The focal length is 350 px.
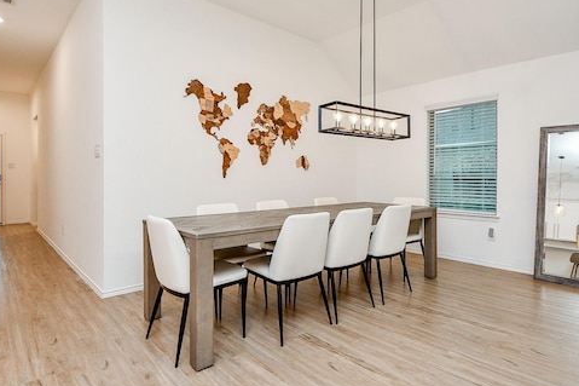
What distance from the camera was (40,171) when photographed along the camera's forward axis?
21.8ft

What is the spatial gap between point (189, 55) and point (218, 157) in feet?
3.87

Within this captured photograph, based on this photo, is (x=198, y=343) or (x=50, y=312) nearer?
(x=198, y=343)

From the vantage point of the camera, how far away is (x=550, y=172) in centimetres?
390

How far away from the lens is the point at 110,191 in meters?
3.38

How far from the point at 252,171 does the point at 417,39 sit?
271 cm

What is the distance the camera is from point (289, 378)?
6.80ft

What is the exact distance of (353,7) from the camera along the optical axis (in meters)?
4.08

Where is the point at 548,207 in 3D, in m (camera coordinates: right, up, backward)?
(2.91, -0.16, -3.91)

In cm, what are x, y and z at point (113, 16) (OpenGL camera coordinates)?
(-168, 169, -333)

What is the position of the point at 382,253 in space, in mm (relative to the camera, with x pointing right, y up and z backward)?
(855, -545, -3250)

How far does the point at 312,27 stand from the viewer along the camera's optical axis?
185 inches

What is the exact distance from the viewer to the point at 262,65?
15.0 ft

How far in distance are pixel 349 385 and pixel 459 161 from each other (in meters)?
3.81

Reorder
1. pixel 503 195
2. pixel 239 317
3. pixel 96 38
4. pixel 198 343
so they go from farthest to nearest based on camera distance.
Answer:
pixel 503 195, pixel 96 38, pixel 239 317, pixel 198 343

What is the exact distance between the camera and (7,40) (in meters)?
5.04

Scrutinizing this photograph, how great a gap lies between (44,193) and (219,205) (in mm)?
4624

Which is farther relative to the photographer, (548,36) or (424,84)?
(424,84)

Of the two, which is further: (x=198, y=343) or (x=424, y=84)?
(x=424, y=84)

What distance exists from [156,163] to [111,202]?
572mm

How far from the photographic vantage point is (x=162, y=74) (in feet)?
12.0

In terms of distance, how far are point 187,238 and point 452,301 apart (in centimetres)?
245

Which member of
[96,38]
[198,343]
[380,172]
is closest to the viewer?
[198,343]
